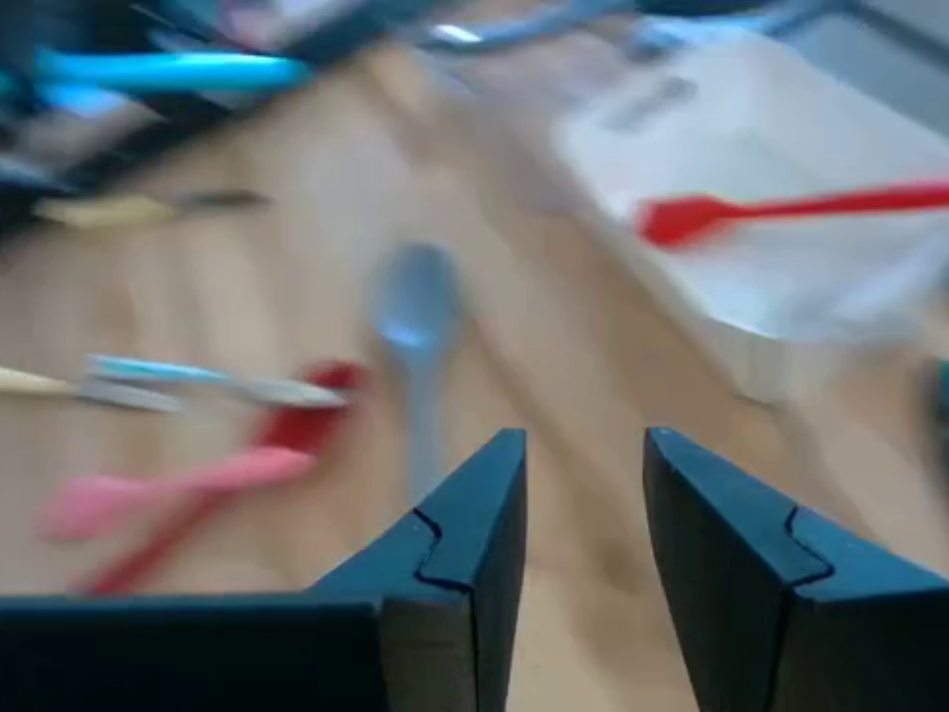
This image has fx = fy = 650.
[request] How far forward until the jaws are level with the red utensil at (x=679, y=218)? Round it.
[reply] 30 centimeters.
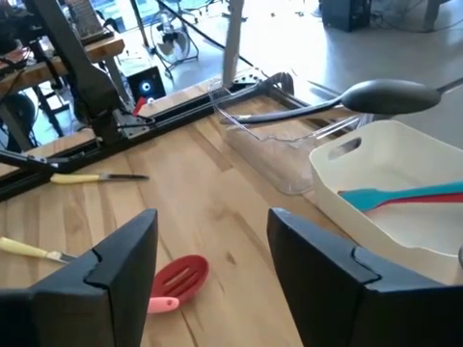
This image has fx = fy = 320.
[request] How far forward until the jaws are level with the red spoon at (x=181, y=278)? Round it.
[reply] 22 centimeters.
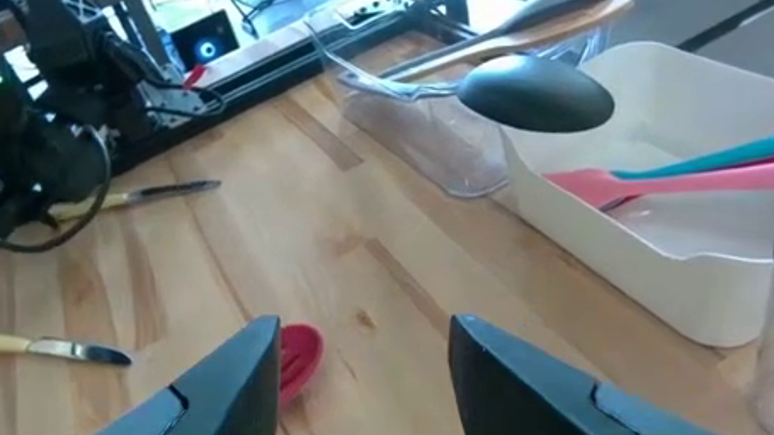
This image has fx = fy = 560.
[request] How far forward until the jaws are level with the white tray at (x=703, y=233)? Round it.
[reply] 24 centimeters.
